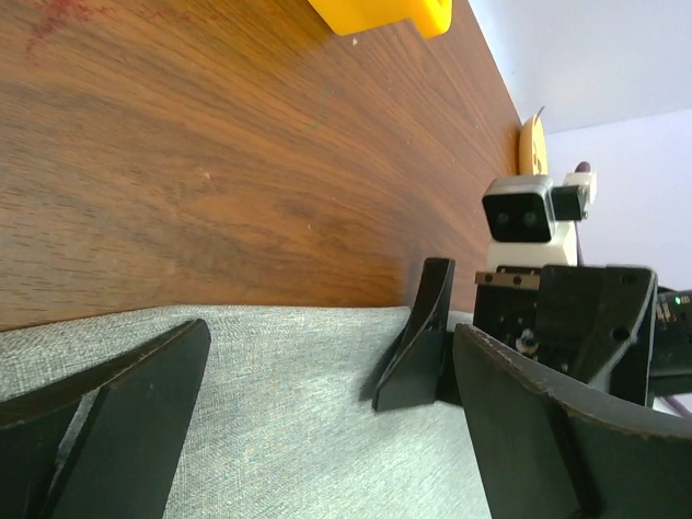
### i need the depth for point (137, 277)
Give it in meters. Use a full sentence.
Relative to the camera, point (137, 277) sits at a depth of 0.136 metres.

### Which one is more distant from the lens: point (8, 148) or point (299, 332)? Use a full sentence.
Given point (8, 148) and point (299, 332), the farther one from the lens is point (299, 332).

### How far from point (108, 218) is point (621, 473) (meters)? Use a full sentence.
The real-world distance between point (621, 473) and point (108, 218) is approximately 0.138 metres.

